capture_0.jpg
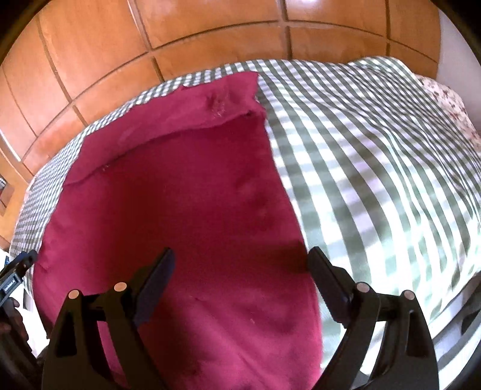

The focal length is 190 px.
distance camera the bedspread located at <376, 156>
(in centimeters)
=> 15.3
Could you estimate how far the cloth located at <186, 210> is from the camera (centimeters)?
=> 15.9
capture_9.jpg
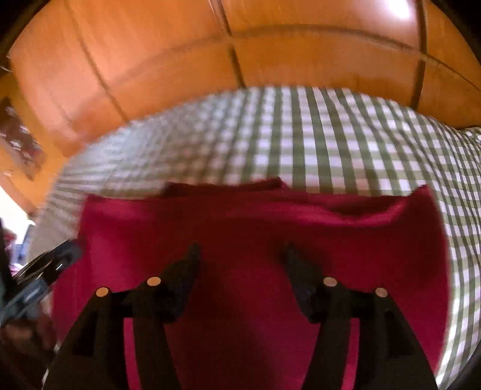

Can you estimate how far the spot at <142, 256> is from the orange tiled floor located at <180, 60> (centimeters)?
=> 37.9
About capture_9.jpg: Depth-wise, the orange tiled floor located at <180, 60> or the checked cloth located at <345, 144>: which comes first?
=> checked cloth
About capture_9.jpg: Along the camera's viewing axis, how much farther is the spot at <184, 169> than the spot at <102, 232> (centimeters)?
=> 5.5
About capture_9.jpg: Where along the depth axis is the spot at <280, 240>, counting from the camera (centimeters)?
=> 12.3
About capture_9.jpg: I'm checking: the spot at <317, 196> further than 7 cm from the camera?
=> yep
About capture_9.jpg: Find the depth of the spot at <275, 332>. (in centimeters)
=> 9.3
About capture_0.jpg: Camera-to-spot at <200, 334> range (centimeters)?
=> 9.8
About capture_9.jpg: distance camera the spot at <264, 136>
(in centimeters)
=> 21.9
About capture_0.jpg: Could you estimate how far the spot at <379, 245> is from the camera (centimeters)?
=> 11.1
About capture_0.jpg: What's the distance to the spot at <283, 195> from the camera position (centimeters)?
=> 14.9
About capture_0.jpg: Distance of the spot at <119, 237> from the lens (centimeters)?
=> 15.9
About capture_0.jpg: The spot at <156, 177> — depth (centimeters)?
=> 19.2
